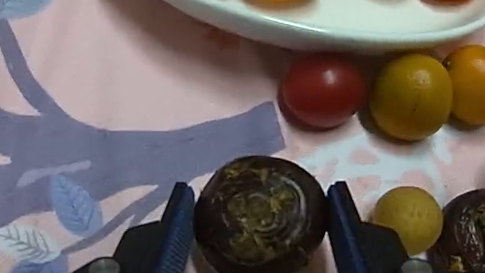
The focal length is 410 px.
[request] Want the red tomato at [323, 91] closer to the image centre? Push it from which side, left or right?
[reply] right
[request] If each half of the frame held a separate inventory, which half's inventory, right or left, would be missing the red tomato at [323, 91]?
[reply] left
